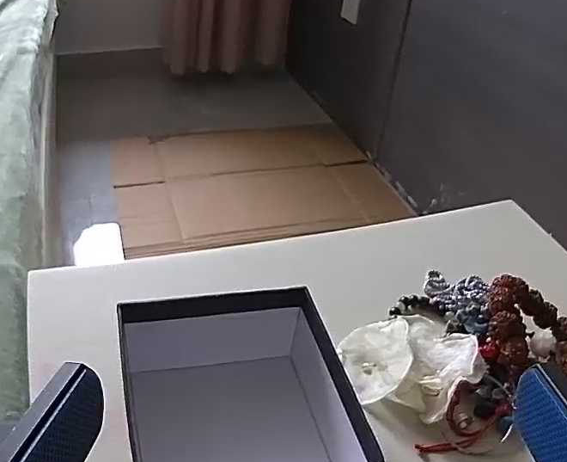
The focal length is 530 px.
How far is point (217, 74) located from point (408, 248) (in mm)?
1527

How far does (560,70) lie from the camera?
0.769 m

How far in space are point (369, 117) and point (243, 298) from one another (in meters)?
1.185

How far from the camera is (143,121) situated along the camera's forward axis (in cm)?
146.2

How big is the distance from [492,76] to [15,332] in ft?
3.016

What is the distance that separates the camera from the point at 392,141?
1.299 metres

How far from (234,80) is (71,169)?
736 mm

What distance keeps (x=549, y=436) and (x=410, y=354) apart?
0.677ft

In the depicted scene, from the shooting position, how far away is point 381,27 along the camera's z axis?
1.264 metres

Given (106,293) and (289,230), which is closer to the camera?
(106,293)

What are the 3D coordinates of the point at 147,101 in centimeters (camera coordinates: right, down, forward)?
(-42.4, -39.6, 156.9)

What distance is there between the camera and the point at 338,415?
0.796 ft

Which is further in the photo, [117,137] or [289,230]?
[117,137]

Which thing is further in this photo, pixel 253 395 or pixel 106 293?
pixel 106 293

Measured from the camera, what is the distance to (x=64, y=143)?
52.38 inches

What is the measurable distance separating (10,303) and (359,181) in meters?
1.085

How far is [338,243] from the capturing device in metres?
0.413

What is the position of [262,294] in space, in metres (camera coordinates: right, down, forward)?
(-0.011, 0.034, 0.279)

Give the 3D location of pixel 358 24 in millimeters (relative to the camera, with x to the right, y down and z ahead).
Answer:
(202, -562, 1358)

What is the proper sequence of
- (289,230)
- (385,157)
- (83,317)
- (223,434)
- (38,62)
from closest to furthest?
(223,434) < (83,317) < (38,62) < (289,230) < (385,157)

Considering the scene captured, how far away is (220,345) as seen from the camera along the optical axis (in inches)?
11.52

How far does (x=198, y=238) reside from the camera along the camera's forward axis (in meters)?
1.091

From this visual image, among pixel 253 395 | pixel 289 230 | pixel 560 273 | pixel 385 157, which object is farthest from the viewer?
pixel 385 157
